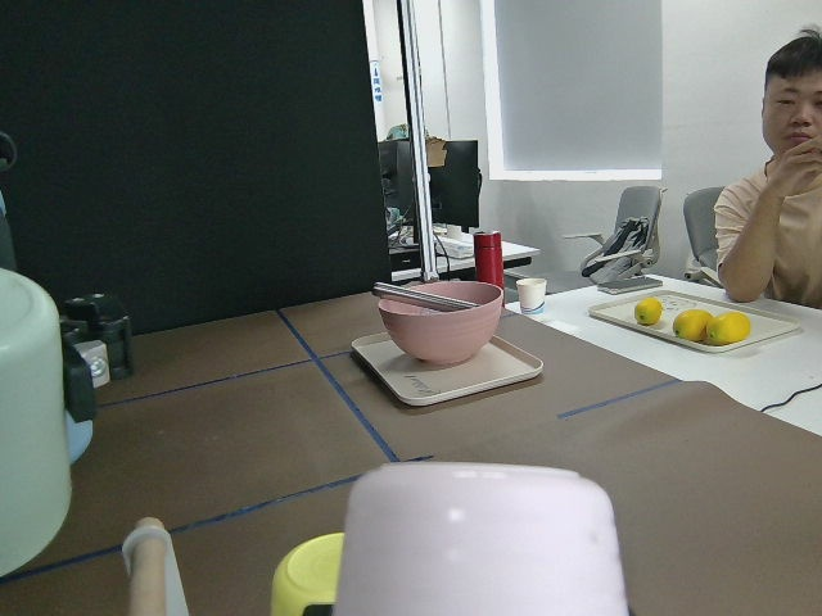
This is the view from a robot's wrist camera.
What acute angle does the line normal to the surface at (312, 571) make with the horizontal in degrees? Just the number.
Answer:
81
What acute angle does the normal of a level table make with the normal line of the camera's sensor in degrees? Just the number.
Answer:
75
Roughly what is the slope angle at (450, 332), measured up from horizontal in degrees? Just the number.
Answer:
80
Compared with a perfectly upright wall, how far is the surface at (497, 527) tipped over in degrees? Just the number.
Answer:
44
